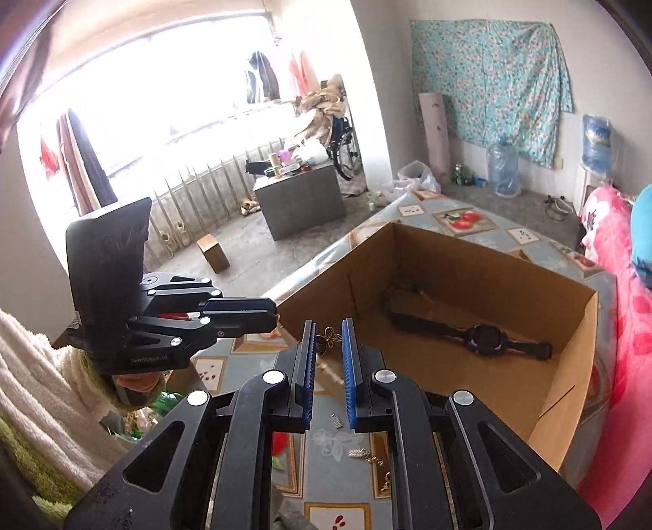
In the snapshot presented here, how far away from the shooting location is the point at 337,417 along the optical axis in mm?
255

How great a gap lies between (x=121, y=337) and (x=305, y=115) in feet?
6.349

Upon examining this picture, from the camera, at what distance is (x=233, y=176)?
81.76 inches

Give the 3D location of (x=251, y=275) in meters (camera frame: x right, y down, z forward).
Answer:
(-0.446, 0.024, 1.320)

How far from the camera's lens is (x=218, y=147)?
74.34 inches

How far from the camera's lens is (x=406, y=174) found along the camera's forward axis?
158.6 centimetres

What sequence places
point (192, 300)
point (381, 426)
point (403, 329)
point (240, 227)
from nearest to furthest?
point (381, 426), point (192, 300), point (403, 329), point (240, 227)

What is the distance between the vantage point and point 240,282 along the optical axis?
1293mm

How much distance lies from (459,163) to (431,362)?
1862 mm

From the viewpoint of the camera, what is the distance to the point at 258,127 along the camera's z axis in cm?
196.4

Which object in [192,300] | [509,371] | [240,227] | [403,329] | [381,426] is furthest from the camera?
[240,227]

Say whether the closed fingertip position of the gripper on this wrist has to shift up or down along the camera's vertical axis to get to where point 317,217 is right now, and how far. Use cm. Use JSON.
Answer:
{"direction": "up", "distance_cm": 37.3}

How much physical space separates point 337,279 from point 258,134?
223.8 cm

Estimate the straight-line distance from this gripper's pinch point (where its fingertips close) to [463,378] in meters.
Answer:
0.222

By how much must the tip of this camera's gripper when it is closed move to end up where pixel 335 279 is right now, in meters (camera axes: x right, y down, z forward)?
(0.002, -0.026, 0.169)

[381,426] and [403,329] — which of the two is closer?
[381,426]

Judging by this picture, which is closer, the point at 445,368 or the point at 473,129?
the point at 445,368

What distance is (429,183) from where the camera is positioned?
57.87 inches

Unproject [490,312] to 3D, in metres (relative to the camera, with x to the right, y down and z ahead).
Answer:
(0.210, 0.055, 0.285)

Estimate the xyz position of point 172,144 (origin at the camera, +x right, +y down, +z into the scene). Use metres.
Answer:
(-1.377, -1.081, 1.619)

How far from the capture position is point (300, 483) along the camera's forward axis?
19.6cm

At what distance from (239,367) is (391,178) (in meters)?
1.607

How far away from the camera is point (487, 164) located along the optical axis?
4.720 feet

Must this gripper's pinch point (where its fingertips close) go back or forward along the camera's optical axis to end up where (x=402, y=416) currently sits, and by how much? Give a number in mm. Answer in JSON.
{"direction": "back", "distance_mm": 70}

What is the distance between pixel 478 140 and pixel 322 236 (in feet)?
4.369

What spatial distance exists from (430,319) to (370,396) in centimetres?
27.9
